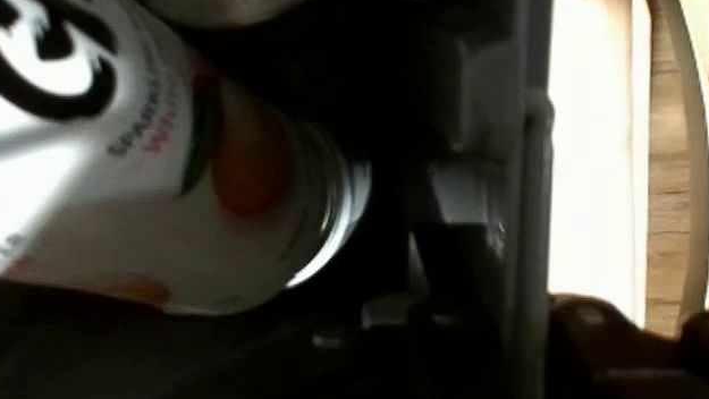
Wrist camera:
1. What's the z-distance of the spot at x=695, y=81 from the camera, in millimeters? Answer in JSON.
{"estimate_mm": 661}
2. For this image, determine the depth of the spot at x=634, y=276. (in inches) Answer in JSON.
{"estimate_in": 19}
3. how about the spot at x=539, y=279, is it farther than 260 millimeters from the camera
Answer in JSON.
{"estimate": false}
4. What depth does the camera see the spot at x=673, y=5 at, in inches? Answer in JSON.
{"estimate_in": 26}
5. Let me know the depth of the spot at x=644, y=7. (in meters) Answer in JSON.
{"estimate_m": 0.74}
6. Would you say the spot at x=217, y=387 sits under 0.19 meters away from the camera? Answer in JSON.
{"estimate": true}
